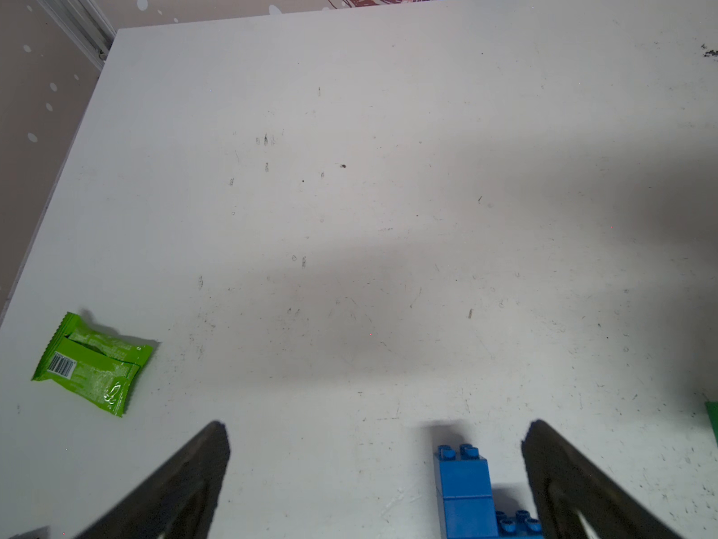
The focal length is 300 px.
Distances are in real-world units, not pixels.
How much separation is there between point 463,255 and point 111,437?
327 millimetres

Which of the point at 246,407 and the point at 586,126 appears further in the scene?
the point at 586,126

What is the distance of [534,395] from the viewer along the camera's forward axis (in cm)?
23.3

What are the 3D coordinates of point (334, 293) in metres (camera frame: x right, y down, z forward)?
(-0.021, 0.021, 0.277)

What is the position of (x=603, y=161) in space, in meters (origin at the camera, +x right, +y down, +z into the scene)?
(0.254, -0.104, 0.299)

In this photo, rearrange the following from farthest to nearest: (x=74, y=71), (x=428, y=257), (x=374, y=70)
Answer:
(x=74, y=71)
(x=374, y=70)
(x=428, y=257)

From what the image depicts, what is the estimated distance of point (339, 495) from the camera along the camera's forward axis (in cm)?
22.4

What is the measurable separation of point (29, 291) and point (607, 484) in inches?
17.56

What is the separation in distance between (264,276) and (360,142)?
6.76 inches

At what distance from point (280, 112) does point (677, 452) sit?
466 millimetres

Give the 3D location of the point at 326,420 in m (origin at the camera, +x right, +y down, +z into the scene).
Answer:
(-0.024, 0.111, 0.242)

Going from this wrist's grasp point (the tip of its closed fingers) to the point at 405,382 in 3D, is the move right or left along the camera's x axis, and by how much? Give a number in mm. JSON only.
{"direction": "right", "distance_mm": 33}

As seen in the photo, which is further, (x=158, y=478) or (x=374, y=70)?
(x=374, y=70)

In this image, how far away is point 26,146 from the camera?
38.7cm

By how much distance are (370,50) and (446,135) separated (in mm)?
162

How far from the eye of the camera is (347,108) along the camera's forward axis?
35.5 cm

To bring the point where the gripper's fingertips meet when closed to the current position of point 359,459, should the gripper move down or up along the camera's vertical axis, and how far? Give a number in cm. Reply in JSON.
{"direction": "down", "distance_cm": 8.5}

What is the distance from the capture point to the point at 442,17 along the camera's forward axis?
39.7 cm

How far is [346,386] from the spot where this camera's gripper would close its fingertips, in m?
0.159

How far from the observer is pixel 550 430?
8.4 centimetres

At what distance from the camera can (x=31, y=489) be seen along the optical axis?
247 millimetres

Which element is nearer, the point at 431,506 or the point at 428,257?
the point at 431,506

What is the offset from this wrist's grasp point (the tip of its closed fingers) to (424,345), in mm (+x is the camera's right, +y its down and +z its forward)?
(51, 11, 158)

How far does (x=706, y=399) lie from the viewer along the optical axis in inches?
8.65

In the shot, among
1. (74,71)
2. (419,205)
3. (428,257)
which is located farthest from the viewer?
(74,71)

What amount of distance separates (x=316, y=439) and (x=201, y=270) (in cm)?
18.0

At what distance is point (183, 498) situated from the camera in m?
0.078
